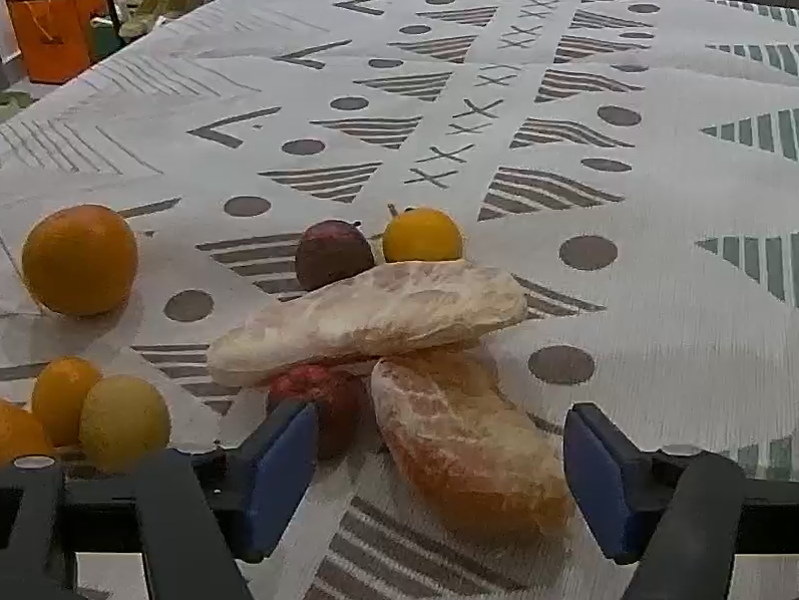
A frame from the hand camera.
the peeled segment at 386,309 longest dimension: 3.5 in
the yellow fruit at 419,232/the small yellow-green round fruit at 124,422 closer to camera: the small yellow-green round fruit
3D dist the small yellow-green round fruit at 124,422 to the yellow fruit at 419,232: 4.2 in
